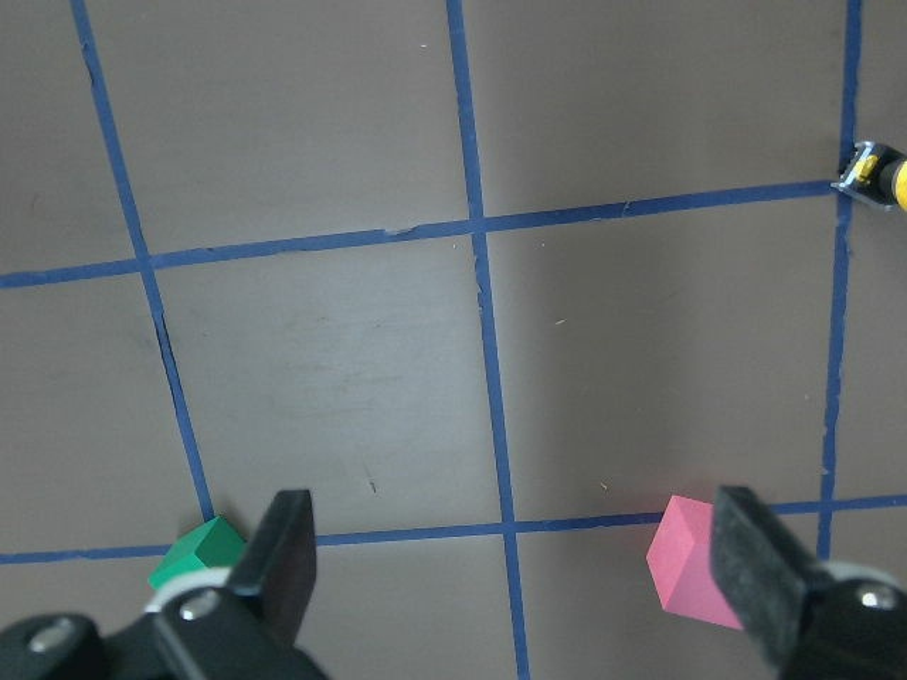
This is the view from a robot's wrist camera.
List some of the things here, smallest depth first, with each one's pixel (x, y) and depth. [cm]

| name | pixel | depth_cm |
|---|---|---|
| black and yellow object | [876, 173] | 39.3 |
| pink block | [678, 554] | 45.6 |
| green block | [214, 543] | 50.3 |

